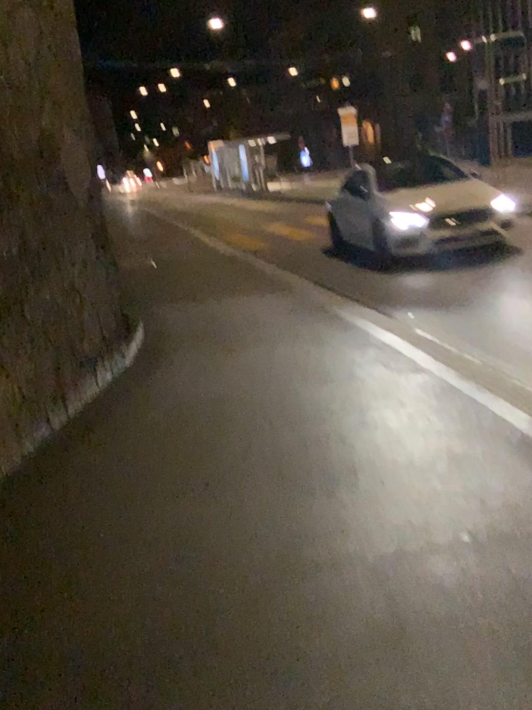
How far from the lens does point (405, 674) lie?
2.55m

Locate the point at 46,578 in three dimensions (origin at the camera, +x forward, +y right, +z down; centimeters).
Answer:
(336, -87, 88)

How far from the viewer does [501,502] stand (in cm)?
370

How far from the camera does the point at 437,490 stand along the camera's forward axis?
3.89 metres

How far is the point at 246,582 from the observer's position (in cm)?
318

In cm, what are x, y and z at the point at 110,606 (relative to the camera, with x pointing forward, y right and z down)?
(309, -57, 91)

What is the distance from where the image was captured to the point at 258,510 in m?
3.83

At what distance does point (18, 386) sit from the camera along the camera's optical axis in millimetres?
4856

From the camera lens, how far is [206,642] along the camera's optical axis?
2.81 meters

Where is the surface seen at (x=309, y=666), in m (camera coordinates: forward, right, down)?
(2.63, 0.14, 0.96)

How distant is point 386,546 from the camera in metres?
3.39

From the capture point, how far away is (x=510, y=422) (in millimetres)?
4676
